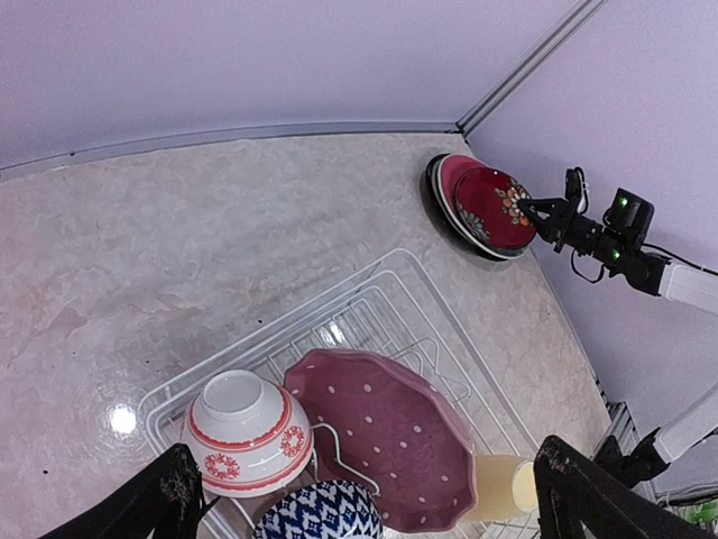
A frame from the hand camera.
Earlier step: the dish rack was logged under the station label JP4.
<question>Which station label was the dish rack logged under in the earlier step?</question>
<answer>The dish rack was logged under station label JP4.</answer>
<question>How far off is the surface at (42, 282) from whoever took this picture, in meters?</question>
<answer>0.314</answer>
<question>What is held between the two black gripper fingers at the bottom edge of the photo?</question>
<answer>Nothing</answer>
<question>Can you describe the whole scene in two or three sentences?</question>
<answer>A white wire dish rack sits on a pale, marbled tabletop, holding a white bowl with red trim, a blue-and-white patterned dish, a large pink plate and a cream-coloured cup-like item. At the upper right, a second robot arm reaches toward a stack of dishes topped by a dark red one with a floral pattern. Black gripper fingers show at the bottom edge, and pale lilac walls or panels surround the table.</answer>
